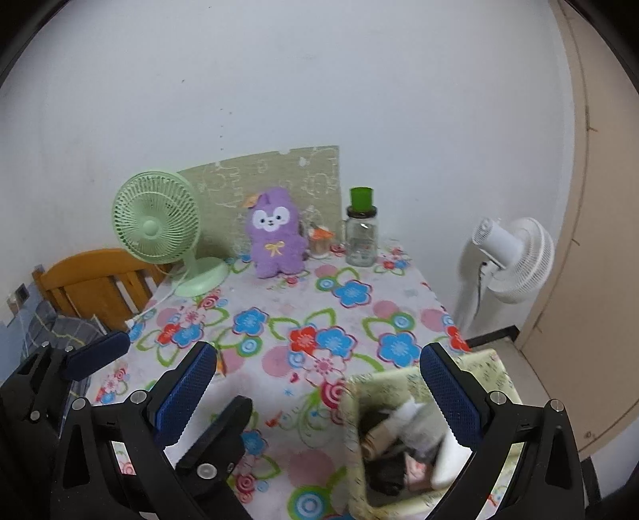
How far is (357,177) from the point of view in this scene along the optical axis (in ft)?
2.02

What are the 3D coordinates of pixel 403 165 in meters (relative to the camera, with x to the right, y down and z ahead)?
(0.236, -0.298, 0.602)

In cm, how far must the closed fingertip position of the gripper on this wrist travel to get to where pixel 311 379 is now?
25.3

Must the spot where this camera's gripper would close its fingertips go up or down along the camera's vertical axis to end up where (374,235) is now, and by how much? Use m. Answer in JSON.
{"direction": "up", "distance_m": 0.126}

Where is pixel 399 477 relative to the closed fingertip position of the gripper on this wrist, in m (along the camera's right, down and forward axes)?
(0.085, 0.176, 0.053)

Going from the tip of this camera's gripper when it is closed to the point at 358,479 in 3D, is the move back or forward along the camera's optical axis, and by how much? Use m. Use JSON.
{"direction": "forward", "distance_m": 0.022}

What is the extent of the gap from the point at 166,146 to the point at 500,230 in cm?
95.9

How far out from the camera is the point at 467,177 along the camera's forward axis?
2.036 ft

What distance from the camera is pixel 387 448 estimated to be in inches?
8.06

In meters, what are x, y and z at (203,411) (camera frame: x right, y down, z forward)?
(-0.173, 0.208, 0.303)

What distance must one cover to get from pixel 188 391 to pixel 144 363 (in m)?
0.44

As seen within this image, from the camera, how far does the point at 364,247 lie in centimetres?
56.6

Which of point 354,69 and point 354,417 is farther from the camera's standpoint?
point 354,69

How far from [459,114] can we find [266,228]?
64.2 cm

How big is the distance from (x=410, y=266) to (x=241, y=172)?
0.49 meters

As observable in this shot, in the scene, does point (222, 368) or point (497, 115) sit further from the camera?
point (497, 115)

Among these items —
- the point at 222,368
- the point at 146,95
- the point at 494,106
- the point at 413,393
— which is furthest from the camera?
the point at 494,106

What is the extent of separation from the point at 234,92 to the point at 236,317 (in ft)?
1.78

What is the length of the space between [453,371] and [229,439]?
0.307 ft

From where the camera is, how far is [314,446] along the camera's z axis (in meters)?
0.26

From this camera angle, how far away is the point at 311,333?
0.43m

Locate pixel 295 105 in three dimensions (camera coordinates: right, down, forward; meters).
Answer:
(-0.054, -0.416, 0.502)

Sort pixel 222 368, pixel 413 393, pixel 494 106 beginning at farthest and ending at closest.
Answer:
pixel 494 106, pixel 222 368, pixel 413 393

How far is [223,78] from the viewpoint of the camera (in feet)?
1.43

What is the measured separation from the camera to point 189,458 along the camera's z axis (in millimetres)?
59

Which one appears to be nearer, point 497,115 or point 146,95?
point 146,95

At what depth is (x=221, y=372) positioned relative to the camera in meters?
0.36
